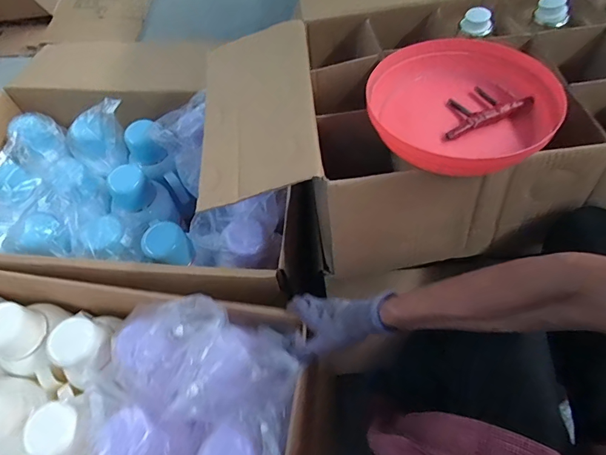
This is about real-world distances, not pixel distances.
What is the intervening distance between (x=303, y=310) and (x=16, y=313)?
485mm

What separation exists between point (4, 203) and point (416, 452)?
0.864 m

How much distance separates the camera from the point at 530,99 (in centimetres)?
52.6

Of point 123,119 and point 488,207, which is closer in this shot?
point 488,207

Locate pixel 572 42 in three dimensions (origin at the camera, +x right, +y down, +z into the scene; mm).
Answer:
(423, -290, 641)

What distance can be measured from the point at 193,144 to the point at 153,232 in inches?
8.10

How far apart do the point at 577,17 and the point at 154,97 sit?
32.30 inches

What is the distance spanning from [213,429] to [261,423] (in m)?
0.069

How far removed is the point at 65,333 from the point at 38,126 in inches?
20.13

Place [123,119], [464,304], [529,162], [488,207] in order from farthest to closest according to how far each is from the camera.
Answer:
[123,119]
[488,207]
[529,162]
[464,304]

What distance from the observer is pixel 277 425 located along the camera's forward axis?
53.5cm

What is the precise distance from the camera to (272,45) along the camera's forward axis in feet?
2.168

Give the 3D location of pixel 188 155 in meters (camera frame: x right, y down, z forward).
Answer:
(-0.234, -0.147, 0.837)

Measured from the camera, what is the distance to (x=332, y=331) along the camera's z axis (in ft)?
1.722

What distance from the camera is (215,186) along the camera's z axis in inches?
21.41

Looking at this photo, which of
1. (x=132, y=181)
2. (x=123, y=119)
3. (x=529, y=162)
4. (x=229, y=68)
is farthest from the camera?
(x=123, y=119)

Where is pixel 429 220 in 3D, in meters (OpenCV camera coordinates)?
(0.174, -0.010, 0.563)

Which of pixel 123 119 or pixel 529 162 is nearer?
pixel 529 162

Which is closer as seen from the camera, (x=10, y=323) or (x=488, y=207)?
(x=488, y=207)

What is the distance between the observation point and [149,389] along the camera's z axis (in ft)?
1.834

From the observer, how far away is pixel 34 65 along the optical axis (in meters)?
1.051

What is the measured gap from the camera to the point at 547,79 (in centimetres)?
49.0

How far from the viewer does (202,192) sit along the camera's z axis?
54.9 cm
